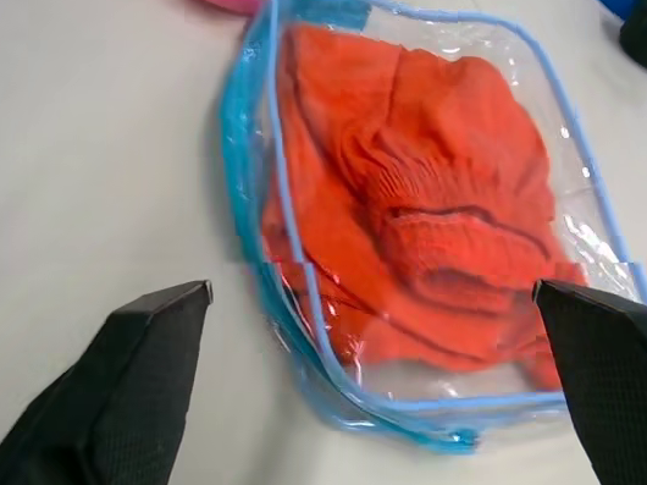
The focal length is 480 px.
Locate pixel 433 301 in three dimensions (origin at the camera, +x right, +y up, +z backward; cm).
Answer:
(4.7, -2.5, -20.6)

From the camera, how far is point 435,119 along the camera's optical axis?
0.25 meters

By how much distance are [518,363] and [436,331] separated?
0.157 feet

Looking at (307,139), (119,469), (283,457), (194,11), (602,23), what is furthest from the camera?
(602,23)

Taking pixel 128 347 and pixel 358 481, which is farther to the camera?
pixel 358 481

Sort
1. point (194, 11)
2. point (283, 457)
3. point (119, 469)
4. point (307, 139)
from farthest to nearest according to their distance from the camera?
point (194, 11) → point (307, 139) → point (283, 457) → point (119, 469)

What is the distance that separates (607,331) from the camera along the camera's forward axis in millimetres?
75

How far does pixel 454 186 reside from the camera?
0.23 metres

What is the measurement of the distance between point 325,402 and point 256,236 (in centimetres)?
7.3

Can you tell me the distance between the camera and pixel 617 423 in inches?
2.82

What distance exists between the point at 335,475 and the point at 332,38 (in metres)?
0.22

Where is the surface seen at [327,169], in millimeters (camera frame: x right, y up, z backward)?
(2, 34, -227)

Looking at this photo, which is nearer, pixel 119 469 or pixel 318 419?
pixel 119 469

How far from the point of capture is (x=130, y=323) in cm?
7.1

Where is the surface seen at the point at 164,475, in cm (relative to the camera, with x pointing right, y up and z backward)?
(-2.5, -3.7, -7.5)

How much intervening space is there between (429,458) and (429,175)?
125mm

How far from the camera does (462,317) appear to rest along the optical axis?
0.21 metres

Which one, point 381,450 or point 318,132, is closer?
point 381,450

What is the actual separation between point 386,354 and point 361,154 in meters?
0.09

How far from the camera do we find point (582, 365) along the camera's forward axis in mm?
82

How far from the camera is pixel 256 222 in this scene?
0.20 metres

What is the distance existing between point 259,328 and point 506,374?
11.5cm

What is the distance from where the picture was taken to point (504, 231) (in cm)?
23.0
